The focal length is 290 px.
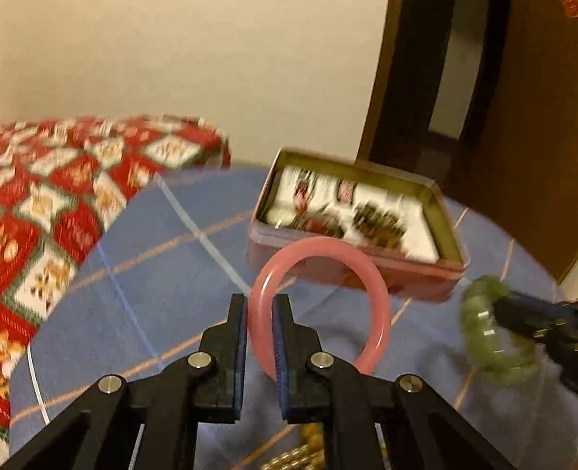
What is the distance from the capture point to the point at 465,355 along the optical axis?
0.21 m

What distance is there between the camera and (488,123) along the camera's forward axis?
1387mm

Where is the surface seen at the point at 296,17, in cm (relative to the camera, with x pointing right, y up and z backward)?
(6.2, 94.5, -102.0)

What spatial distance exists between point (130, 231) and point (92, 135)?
0.33m

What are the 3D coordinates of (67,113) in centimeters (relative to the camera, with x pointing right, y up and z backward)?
(-134.8, 75.7, -130.6)

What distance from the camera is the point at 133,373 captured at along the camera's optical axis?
0.508 feet

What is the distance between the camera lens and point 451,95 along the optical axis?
2503mm

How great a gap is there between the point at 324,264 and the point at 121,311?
0.16 m

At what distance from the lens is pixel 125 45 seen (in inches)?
42.60

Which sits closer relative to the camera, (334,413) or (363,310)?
(334,413)

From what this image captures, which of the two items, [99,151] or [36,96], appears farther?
[36,96]

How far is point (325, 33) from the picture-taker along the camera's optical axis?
1.06 meters

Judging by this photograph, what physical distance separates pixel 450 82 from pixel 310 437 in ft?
10.84

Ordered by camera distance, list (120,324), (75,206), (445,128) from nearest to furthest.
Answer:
(120,324) → (75,206) → (445,128)

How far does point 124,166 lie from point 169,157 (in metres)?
0.08

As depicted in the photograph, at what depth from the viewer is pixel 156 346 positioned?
175mm

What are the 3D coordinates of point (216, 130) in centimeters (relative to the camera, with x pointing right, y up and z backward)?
(-14.6, 21.4, -56.1)

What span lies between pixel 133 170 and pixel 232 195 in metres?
0.15

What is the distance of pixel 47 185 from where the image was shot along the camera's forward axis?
0.28 m

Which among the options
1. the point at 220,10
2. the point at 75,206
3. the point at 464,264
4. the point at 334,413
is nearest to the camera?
the point at 334,413

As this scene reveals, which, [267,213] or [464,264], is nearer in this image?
[464,264]

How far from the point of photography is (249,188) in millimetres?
343

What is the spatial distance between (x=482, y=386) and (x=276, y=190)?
29.9cm
